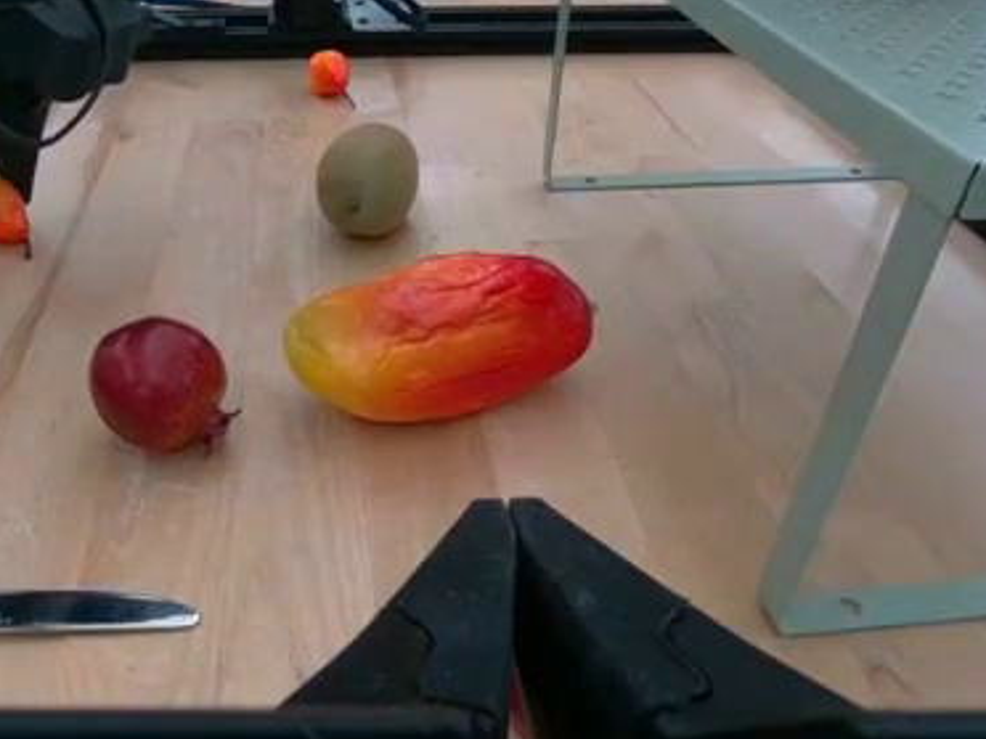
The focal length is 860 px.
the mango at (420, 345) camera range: 0.314 metres
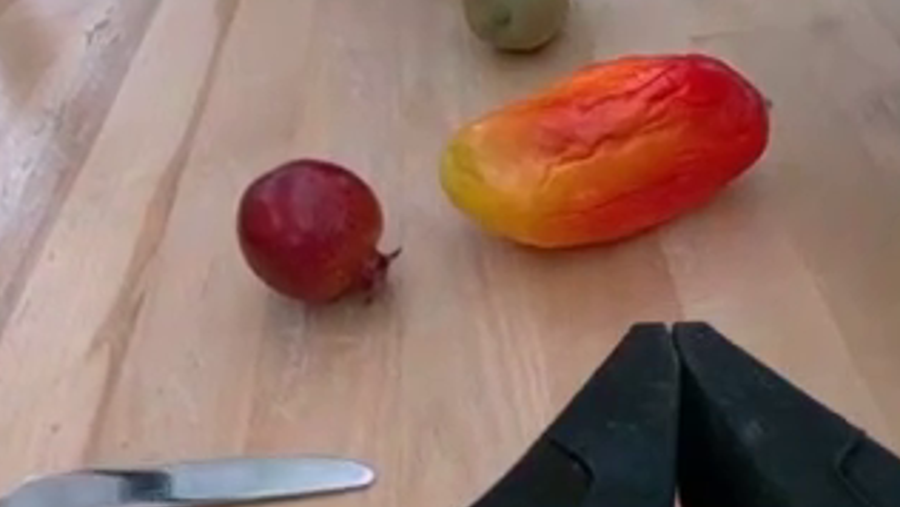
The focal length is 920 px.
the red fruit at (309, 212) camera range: 0.305 metres
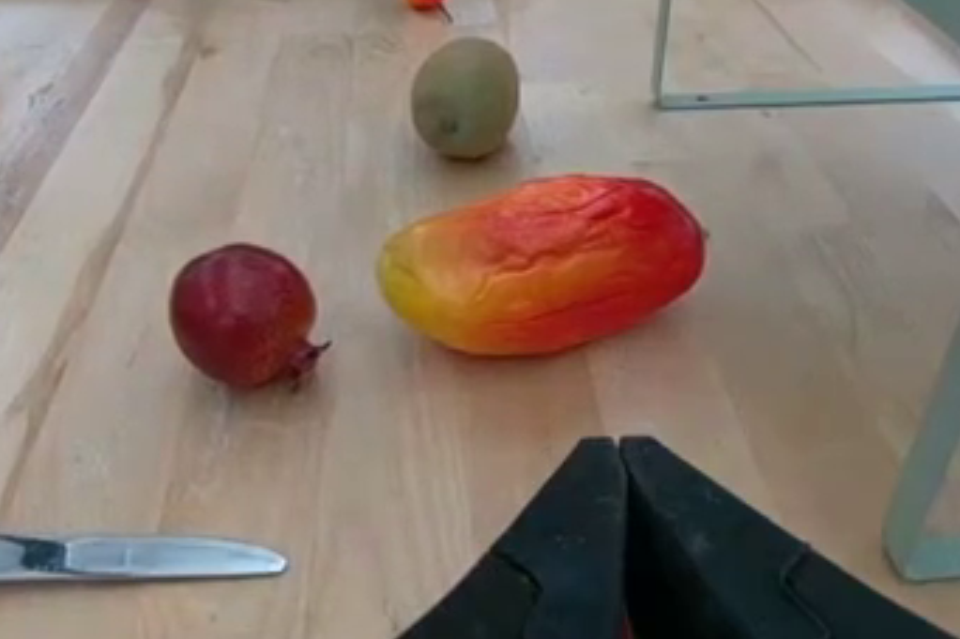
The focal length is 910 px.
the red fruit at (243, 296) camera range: 0.301 metres
